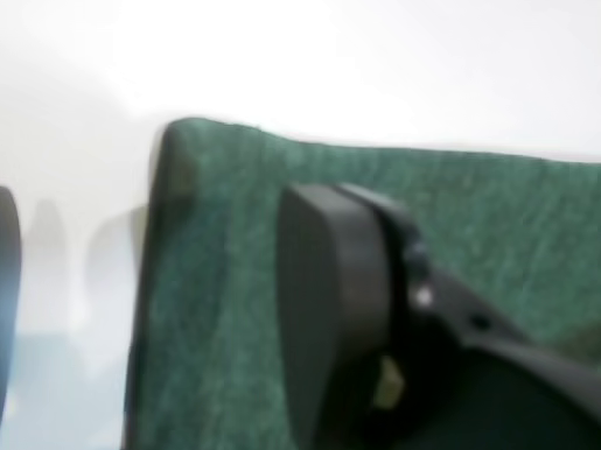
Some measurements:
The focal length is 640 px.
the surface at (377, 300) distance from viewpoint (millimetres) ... 82
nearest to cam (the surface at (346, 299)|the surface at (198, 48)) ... surface at (346, 299)
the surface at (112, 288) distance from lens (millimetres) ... 141
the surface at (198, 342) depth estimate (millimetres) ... 151
